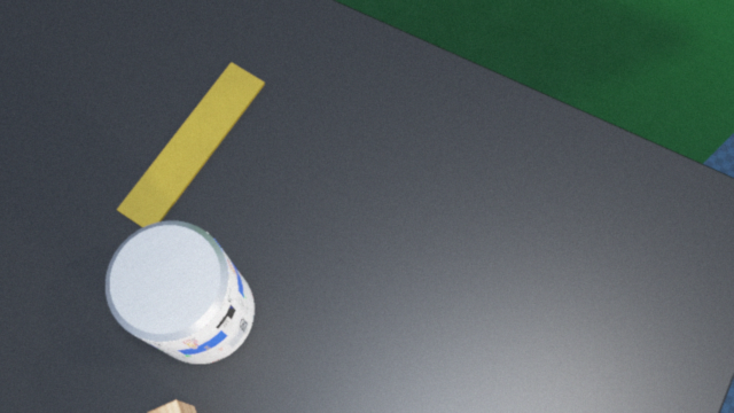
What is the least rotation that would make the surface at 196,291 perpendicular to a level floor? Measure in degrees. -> 90
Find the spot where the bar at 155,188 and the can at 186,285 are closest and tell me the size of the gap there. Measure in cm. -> 3.6
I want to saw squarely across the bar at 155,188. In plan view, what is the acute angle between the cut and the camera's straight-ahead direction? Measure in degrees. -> 57
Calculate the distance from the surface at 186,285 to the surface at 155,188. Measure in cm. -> 15.4
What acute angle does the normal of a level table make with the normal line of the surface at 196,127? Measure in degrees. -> 0
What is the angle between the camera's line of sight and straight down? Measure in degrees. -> 18
